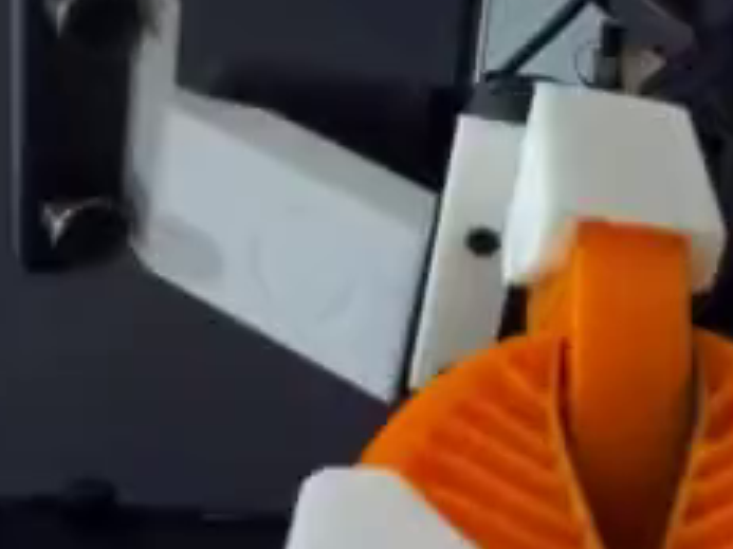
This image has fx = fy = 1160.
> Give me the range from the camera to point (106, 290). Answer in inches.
about 103.9 in
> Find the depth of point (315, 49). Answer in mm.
about 3116 mm
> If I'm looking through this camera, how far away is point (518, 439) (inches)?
about 6.7 in
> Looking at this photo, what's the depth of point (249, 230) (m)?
about 0.320 m
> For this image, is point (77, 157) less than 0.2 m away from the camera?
no
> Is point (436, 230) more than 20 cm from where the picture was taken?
yes
